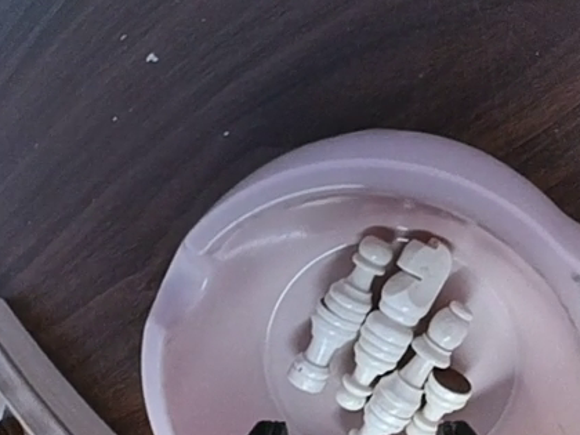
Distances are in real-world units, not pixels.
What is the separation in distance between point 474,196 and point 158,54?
6.02 inches

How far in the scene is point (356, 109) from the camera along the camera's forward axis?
6.44 inches

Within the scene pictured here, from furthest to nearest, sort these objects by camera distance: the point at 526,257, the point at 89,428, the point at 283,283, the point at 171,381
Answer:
the point at 89,428 → the point at 283,283 → the point at 171,381 → the point at 526,257

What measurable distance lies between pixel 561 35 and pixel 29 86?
0.258 metres

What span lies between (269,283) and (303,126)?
59mm

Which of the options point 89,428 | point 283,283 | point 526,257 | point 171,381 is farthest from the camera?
point 89,428

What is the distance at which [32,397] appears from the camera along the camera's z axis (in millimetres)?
197

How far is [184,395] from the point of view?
140mm

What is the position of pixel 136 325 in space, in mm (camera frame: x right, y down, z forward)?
(-70, 48, 200)

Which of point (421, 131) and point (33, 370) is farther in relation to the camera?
point (33, 370)

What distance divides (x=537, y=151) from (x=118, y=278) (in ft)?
0.591

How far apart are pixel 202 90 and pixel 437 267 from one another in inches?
4.56

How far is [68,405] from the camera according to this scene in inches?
8.06

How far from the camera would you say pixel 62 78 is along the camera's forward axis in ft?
0.713

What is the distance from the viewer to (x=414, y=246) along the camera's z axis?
5.57 inches

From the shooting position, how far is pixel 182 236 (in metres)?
0.190

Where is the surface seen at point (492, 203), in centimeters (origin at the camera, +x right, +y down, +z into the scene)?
(4.7, -0.3, 10.1)

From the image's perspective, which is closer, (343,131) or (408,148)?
(408,148)

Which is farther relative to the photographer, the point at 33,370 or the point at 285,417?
the point at 33,370

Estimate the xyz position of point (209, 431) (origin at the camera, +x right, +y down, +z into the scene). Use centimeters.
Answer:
(-2.8, 7.1, 14.4)

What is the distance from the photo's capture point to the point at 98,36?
0.685 feet

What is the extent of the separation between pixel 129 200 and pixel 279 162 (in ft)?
0.332

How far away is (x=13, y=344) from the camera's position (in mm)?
213
